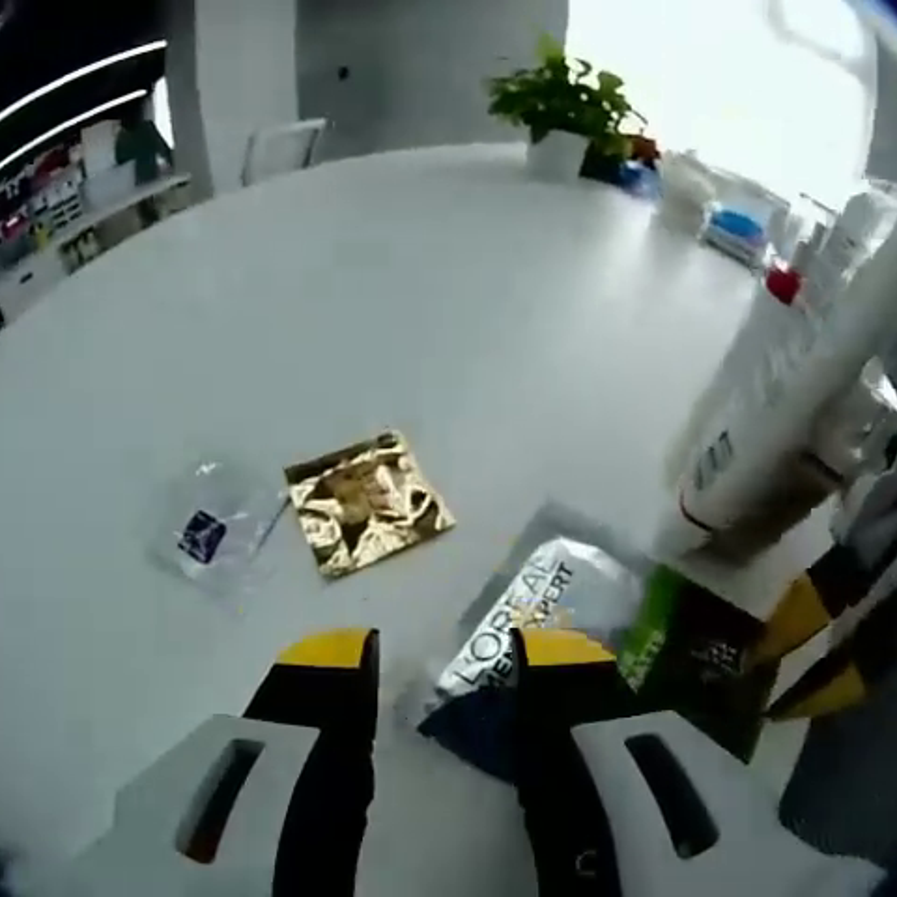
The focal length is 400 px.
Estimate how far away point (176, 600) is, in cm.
14.7
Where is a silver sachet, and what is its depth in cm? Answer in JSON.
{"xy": [533, 617], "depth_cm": 14.6}
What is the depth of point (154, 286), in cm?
36.2
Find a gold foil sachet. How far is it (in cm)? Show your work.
Location: (367, 505)
Endpoints: (300, 529), (422, 477)
Size in pixels = √((422 − 300)² + (529 − 477)²) = 133 px
Real size ≈ 6.3 cm
Depth = focal length × real size / size in pixels = 400 × 6.3 / 133 = 18.9 cm
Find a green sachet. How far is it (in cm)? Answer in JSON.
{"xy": [701, 654], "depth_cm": 12.7}
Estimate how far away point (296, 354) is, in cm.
25.5
